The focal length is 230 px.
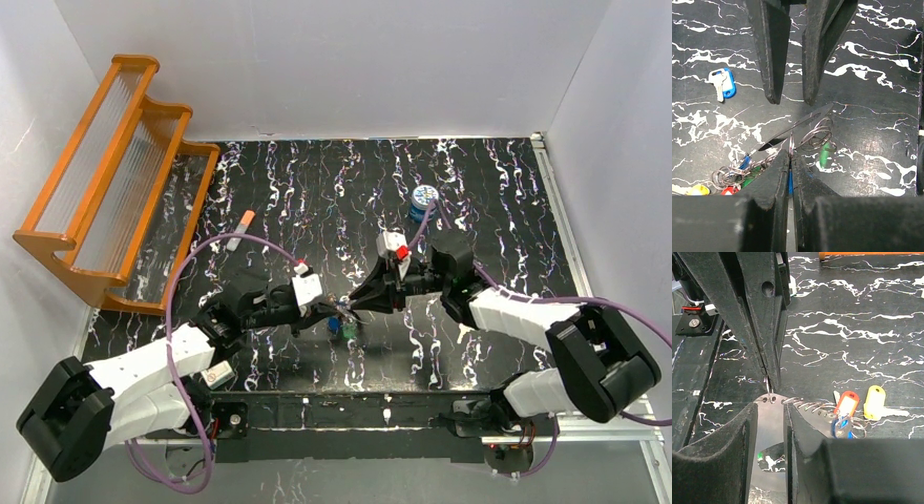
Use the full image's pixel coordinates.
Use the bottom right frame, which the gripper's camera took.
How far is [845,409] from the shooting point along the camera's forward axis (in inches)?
11.39

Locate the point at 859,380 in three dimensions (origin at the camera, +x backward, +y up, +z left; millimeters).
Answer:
(-318, -4, -84)

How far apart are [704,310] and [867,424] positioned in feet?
1.140

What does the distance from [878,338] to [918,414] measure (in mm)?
128

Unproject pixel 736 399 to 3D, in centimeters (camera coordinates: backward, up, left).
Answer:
(-31.5, -3.1, 8.6)

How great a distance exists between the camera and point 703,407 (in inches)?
12.29

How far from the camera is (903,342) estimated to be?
0.349m

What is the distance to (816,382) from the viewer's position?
1.053 ft

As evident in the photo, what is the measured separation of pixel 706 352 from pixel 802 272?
255 mm

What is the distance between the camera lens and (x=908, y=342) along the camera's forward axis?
0.348 m

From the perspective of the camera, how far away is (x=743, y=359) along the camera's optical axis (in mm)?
354

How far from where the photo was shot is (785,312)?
0.206 meters

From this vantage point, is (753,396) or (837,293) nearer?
(753,396)

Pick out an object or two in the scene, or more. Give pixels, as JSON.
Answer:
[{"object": "keyring", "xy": [770, 424]}]

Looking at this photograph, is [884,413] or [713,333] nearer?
[884,413]

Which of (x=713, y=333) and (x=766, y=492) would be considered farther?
(x=713, y=333)

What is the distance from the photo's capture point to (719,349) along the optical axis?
1.211 ft

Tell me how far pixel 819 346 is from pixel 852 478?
330 millimetres
